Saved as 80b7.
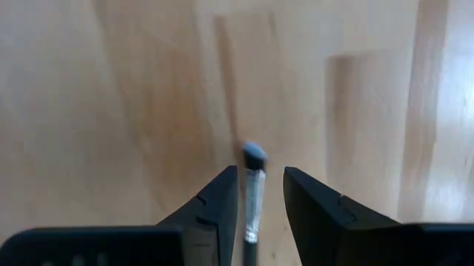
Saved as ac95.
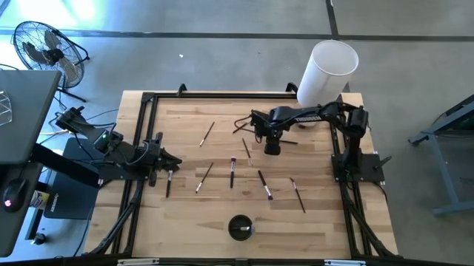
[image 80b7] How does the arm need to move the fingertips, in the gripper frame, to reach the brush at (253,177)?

You'd move 0.2 inches left, 0.3 inches down and 0.4 inches forward.

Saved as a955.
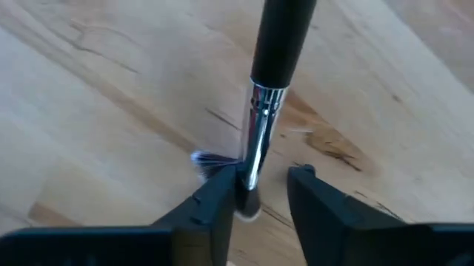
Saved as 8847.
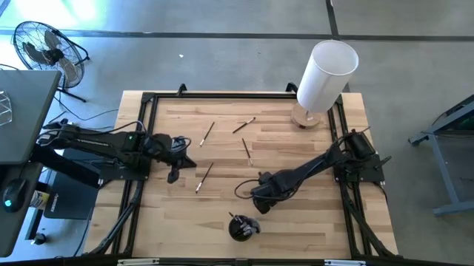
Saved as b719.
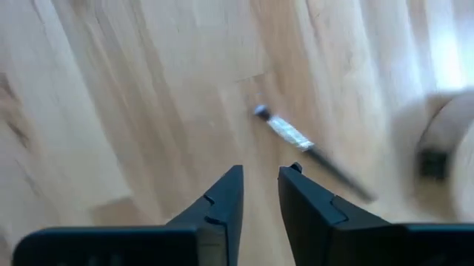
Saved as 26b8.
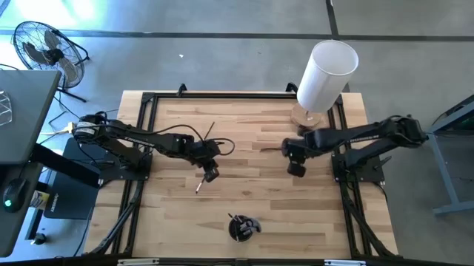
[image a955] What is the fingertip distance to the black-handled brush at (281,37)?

Close to 2.5 inches.

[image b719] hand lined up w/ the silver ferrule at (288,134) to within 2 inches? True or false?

true

